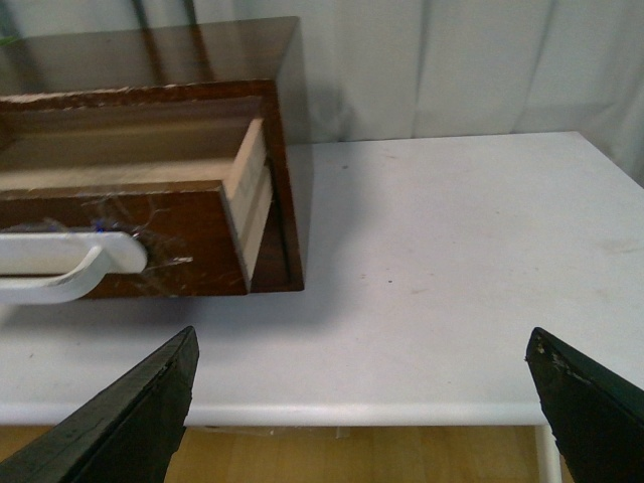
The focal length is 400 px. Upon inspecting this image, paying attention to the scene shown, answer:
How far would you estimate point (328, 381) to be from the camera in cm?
32.7

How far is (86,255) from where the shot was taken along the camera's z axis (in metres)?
0.220

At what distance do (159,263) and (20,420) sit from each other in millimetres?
230

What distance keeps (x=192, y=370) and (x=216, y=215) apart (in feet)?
0.403

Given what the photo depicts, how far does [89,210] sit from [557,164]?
583mm

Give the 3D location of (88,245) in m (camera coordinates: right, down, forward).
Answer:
(-0.127, -0.001, 0.216)

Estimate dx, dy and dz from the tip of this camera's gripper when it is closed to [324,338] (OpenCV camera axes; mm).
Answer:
(-6, 61, 261)

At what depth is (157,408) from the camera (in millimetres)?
79

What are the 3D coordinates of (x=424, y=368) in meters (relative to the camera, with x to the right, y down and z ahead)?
(0.084, 0.102, 0.331)

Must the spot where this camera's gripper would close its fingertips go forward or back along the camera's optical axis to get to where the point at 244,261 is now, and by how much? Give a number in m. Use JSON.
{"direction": "forward", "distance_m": 0.135}

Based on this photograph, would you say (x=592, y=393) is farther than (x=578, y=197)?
No

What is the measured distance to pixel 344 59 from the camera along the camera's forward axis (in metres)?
0.562

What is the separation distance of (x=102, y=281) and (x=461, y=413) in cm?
26.8

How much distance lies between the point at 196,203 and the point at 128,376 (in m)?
0.136

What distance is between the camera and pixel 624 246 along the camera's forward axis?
428mm

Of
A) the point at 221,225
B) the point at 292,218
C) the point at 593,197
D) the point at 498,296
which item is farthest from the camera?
the point at 593,197

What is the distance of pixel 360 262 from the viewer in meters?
0.438

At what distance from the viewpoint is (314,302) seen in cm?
39.5

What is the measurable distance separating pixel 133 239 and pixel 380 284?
256 millimetres

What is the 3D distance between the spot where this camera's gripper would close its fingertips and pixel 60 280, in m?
0.172

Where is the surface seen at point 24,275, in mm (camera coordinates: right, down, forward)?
(-173, 17, 230)

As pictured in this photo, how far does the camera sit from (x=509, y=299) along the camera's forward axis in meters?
0.383

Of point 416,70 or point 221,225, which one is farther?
point 416,70

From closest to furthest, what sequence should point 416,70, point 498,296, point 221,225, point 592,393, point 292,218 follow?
point 592,393
point 221,225
point 292,218
point 498,296
point 416,70

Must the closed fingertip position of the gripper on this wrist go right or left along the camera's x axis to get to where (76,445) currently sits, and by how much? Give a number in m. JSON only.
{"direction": "left", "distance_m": 0.047}

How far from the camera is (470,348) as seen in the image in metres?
0.343
